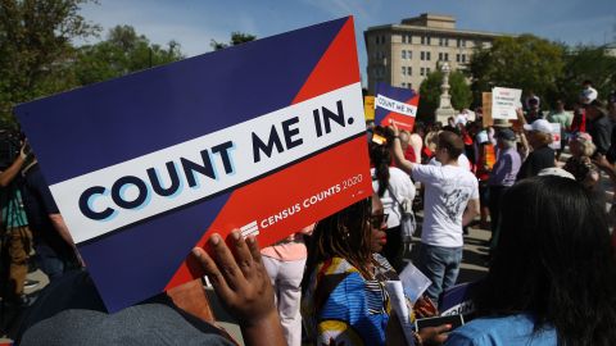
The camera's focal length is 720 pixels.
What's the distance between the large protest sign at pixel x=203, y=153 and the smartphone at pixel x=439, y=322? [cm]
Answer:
66.5 cm
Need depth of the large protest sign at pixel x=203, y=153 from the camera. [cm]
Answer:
142.4 cm
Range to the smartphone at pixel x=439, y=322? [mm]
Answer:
1637 mm
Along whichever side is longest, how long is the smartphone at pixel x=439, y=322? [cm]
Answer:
11.0 cm
